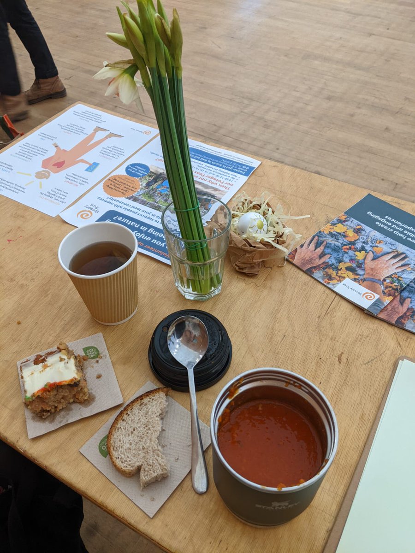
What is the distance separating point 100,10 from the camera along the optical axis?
302cm

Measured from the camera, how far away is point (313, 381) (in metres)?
0.60

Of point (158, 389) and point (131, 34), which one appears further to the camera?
point (158, 389)

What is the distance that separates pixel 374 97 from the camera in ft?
7.19

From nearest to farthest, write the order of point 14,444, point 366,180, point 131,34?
point 131,34, point 14,444, point 366,180

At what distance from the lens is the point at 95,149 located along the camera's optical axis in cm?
100

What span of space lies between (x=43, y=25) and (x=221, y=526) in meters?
3.35

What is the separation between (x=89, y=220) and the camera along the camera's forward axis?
2.74 ft

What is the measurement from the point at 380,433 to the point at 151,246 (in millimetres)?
483

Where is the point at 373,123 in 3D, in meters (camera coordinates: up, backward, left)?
(0.74, -2.06, -0.81)

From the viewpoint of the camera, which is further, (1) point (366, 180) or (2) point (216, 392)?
(1) point (366, 180)

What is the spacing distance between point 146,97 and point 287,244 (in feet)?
5.77

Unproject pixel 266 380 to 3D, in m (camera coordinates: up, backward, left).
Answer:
(-0.12, -0.48, -0.07)

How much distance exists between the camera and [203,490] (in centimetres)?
50

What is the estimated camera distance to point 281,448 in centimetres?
47

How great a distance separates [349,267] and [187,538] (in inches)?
19.6

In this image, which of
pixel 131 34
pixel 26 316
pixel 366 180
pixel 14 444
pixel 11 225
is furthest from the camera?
pixel 366 180

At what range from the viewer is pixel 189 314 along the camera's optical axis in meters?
0.64

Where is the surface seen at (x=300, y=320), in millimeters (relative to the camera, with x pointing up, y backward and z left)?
(-71, -672, -148)

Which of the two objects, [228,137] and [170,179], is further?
[228,137]

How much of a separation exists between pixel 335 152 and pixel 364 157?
0.43ft

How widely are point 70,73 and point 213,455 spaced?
2.61 m

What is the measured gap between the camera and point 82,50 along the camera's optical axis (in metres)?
2.66
